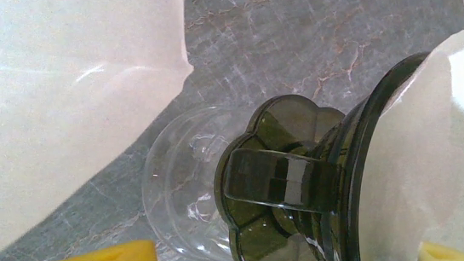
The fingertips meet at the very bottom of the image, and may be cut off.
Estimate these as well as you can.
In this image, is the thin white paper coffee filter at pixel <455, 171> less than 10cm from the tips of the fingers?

yes

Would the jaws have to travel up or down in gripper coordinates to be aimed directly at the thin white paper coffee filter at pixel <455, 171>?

up

